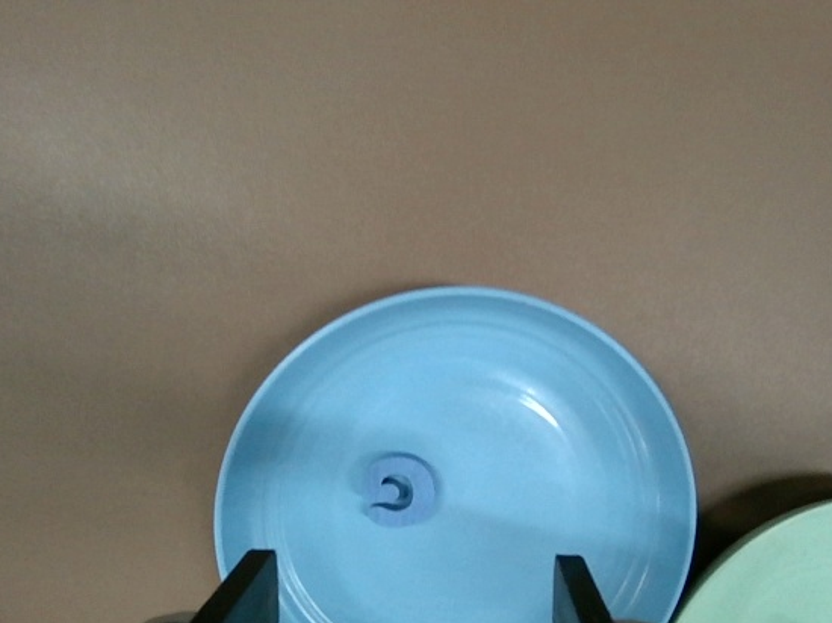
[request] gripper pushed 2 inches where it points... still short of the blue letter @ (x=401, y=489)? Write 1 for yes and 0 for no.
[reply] 1
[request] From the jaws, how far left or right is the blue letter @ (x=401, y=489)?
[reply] left by 0.5 inches
